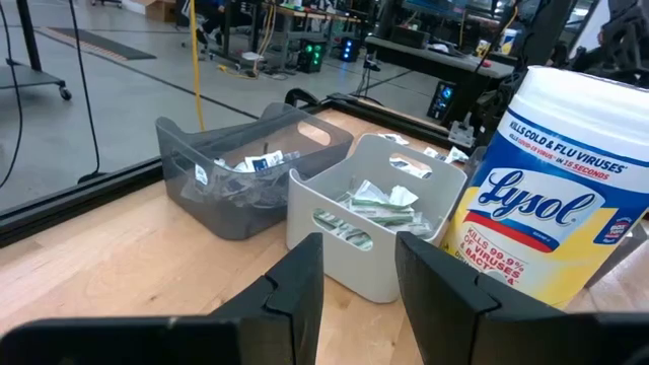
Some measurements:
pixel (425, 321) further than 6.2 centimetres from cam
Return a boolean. true
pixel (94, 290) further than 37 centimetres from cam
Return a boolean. false
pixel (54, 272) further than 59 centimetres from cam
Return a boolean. false
